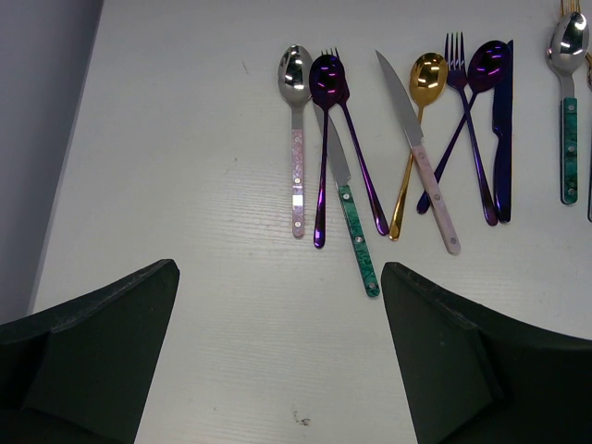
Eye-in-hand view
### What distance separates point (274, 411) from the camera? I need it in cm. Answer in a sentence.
Along the camera's viewing axis, point (274, 411) is 33 cm out.

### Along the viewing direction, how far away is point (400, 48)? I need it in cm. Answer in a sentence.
Point (400, 48) lies at roughly 41 cm from the camera.

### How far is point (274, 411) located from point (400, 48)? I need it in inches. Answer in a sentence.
The actual distance between point (274, 411) and point (400, 48) is close to 16 in.

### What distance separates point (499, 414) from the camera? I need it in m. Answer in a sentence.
Looking through the camera, point (499, 414) is about 0.07 m away.

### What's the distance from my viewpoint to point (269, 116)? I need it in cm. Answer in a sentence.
The estimated depth of point (269, 116) from the camera is 40 cm.

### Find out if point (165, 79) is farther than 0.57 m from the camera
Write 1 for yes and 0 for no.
0

